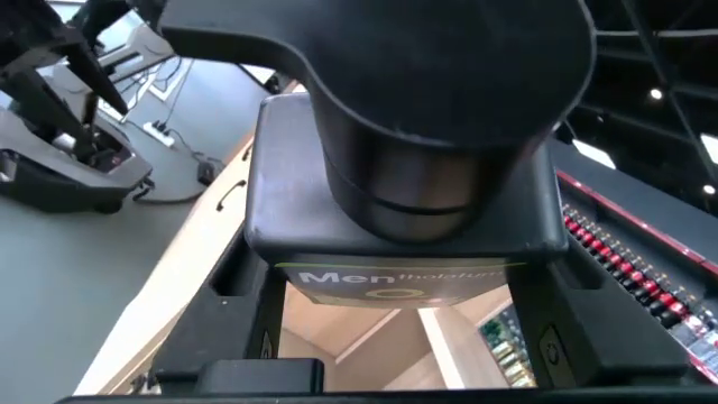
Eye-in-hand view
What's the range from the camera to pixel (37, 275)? 1.130 meters
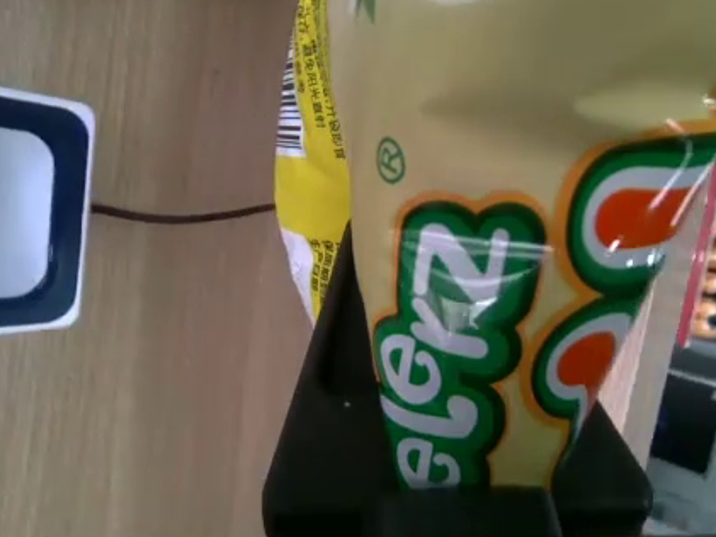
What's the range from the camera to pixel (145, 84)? 0.289 meters
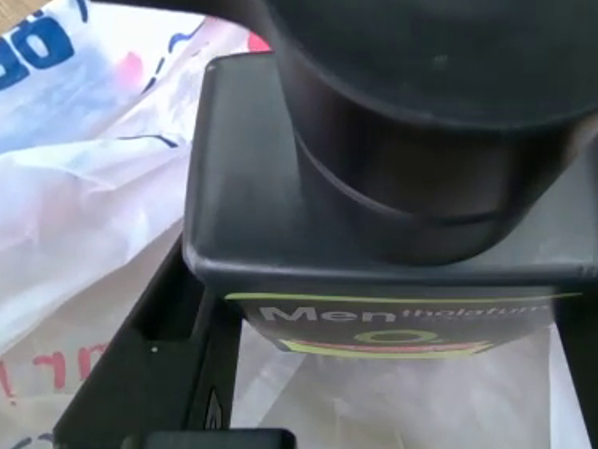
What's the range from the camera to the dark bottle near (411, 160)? 0.047 meters
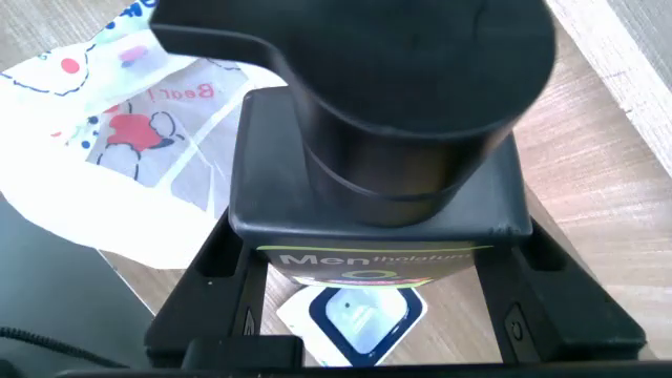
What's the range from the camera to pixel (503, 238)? 0.080 meters
